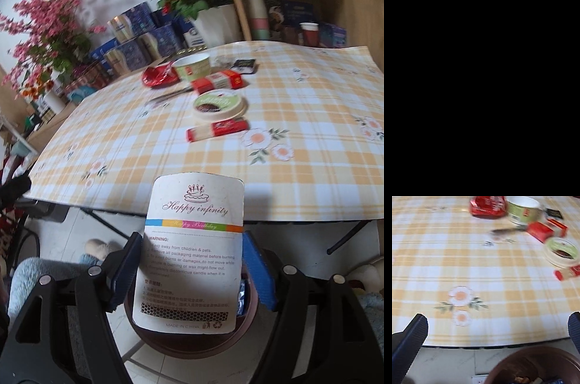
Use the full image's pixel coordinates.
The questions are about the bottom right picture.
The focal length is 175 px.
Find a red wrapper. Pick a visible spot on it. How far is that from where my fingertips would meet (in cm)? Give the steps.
Where the fingertips would meet: at (496, 309), depth ~ 13.1 cm
Red wrapper: at (487, 205), depth ~ 44.1 cm
Ahead = object depth - fingertip depth = 44.1 - 13.1 = 31.0 cm
Right of the fingertips ~ -2.2 cm
Down from the fingertips ~ -19.0 cm
Distance = sqrt(ahead**2 + right**2 + down**2) = sqrt(31.0**2 + (-2.2)**2 + (-19.0)**2) = 36.4 cm
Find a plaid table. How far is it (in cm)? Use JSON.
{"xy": [412, 252], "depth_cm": 32.2}
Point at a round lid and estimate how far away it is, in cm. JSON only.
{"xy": [561, 252], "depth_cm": 34.3}
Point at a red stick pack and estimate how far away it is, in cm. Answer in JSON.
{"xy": [571, 271], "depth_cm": 31.8}
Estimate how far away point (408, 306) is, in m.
0.234
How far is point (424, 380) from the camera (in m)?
0.524
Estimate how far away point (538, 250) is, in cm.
36.7
